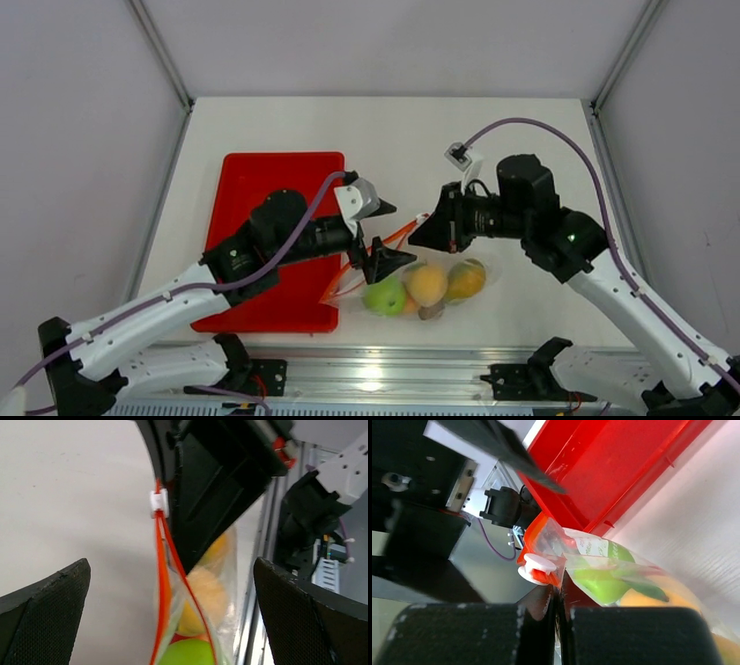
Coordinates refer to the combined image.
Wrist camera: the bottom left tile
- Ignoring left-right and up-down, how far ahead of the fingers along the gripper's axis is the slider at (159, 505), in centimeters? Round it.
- Around 3 cm forward.
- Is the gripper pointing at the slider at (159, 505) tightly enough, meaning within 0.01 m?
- no
